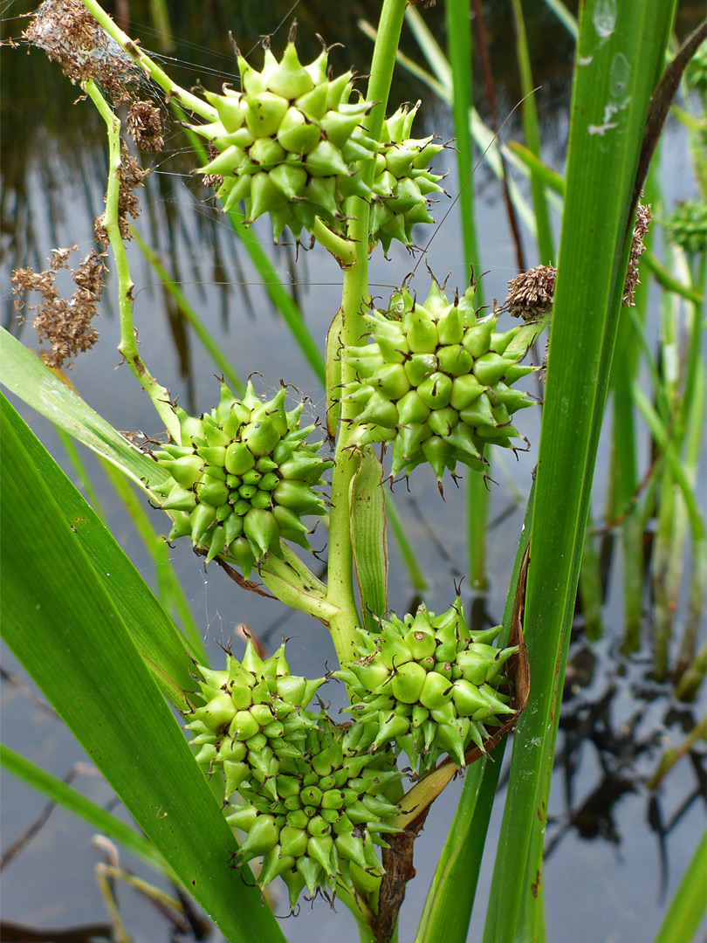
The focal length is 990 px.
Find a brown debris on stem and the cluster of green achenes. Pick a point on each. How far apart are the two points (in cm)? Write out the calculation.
Brown debris on stem: pixel (60, 310), depth ≈ 14.5 cm
Cluster of green achenes: pixel (343, 763), depth ≈ 12.9 cm
Offset across the image ≈ 7.4 cm
Depth offset = 14.5 − 12.9 = 1.6 cm
Straight-line distance = √(offset across the image² + depth offset²) = √(7.4² + 1.6²) = 7.6 cm
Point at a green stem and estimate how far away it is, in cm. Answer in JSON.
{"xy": [125, 271], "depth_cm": 13.7}
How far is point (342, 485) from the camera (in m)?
0.132
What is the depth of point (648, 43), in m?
0.095
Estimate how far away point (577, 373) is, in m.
0.106
